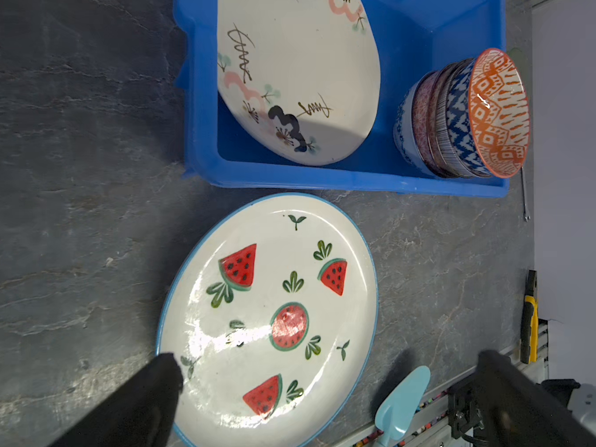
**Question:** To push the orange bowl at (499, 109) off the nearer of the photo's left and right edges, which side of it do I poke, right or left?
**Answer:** left

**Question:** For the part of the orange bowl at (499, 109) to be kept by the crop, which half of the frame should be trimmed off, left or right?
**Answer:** left

